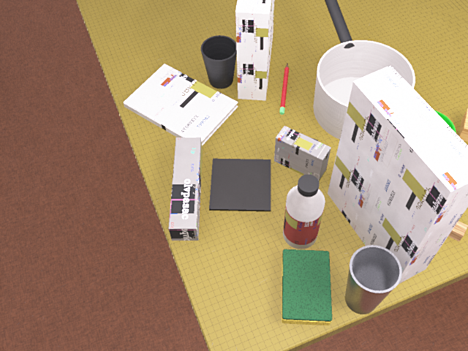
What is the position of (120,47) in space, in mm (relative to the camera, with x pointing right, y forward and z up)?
(-240, 1132, 270)

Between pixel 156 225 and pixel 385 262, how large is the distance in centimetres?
106.2

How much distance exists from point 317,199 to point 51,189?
1.26m

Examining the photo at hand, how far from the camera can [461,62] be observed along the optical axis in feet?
3.56

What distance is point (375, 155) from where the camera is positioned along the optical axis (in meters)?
0.72

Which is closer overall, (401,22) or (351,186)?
(351,186)

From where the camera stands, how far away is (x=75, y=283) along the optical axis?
1.61 m

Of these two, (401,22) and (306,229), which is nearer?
(306,229)

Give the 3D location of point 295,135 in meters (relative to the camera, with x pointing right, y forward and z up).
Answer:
(0.103, 0.905, 0.067)

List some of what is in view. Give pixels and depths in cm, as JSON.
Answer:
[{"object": "tile", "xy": [240, 185], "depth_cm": 92.9}]

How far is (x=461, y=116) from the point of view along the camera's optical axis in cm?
100.8

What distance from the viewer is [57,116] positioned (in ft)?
6.47

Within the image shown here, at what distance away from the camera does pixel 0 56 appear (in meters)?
2.15

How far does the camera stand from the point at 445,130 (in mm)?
642

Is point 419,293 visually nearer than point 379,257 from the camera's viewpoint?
No

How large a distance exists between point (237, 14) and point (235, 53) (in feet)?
0.42

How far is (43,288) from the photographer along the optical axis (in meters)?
1.60

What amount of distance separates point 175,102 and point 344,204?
0.38 meters
